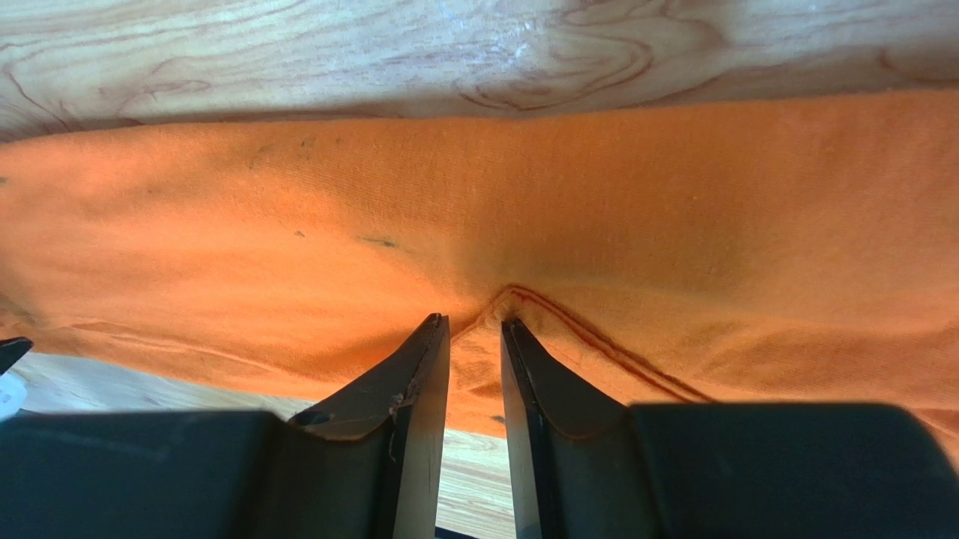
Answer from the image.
- Need the left-right offset of the orange cloth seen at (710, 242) wrt the fingertips. In centimeters, please.
- right 5.4 cm
